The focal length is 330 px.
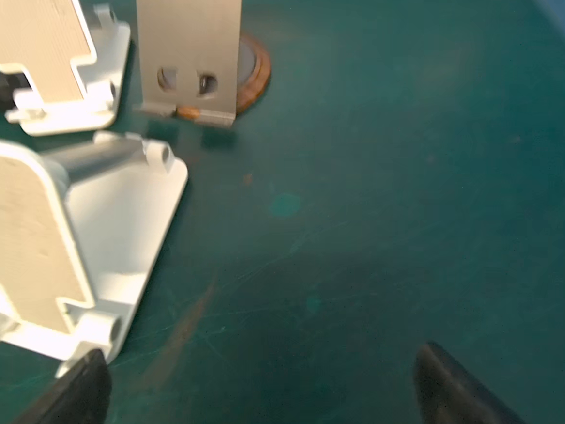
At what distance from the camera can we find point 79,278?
0.123m

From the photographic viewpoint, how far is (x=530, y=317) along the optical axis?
173 millimetres

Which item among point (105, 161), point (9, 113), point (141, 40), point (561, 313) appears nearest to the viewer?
point (105, 161)

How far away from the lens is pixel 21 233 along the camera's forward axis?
0.113 metres

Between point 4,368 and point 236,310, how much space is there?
0.369 feet

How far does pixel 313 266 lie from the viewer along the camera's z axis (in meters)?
0.180

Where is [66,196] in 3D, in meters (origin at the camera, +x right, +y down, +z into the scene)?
(-0.072, -0.005, 0.103)

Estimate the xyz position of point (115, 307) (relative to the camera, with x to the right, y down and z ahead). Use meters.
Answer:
(-0.078, 0.041, 0.150)

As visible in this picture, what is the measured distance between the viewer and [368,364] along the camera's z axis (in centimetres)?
16.1

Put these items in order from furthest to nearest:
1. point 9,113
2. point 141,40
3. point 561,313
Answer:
point 9,113 → point 141,40 → point 561,313

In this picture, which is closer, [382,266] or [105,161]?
[105,161]

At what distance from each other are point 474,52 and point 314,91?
13.5cm

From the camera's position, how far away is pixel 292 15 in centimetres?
28.1

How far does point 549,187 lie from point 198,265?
20.8 centimetres

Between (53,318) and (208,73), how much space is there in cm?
15.2

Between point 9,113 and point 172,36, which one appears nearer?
point 172,36

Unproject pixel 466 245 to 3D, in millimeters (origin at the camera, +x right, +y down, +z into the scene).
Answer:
(99, 16, 188)

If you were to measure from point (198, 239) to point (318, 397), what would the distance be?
9.4cm

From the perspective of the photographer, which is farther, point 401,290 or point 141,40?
point 141,40

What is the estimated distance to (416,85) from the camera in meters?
0.243

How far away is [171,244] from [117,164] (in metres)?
0.051

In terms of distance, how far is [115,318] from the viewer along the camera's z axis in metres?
0.144

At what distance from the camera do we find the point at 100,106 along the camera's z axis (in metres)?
0.209
